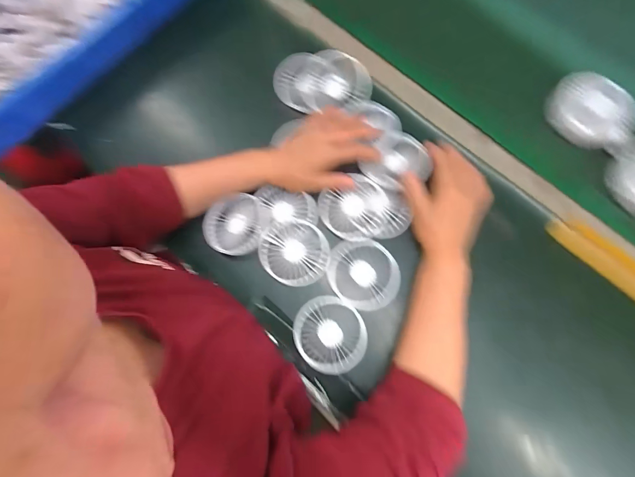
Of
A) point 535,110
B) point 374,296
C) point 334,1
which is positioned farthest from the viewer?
point 334,1

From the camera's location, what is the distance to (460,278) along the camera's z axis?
40.8 cm

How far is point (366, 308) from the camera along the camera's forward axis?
1.438ft

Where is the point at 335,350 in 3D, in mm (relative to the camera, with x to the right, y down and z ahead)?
(24, 146, 428)

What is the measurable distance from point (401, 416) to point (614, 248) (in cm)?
36.7

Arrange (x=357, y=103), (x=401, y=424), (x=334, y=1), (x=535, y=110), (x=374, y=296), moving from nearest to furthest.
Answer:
(x=401, y=424), (x=374, y=296), (x=357, y=103), (x=535, y=110), (x=334, y=1)

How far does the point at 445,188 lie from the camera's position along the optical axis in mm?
403

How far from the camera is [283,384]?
1.145ft

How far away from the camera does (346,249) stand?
45.4cm

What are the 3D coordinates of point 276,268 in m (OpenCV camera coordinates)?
(-0.056, 0.041, 0.449)

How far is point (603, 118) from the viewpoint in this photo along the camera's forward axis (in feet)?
1.47

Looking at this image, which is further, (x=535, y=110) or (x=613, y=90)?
(x=535, y=110)

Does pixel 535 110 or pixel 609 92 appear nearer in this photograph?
pixel 609 92

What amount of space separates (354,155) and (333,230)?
109 millimetres

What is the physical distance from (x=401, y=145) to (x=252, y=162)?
21.5 centimetres

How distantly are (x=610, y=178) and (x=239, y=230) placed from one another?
524 mm

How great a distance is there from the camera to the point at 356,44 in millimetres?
550

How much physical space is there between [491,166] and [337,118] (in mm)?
228

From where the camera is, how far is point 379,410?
1.103 feet

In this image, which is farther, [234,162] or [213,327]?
[234,162]

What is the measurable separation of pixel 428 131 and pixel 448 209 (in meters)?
0.14

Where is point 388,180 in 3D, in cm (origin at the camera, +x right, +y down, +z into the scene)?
(10.3, -8.4, 47.6)

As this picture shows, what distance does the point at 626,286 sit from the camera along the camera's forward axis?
0.43 meters
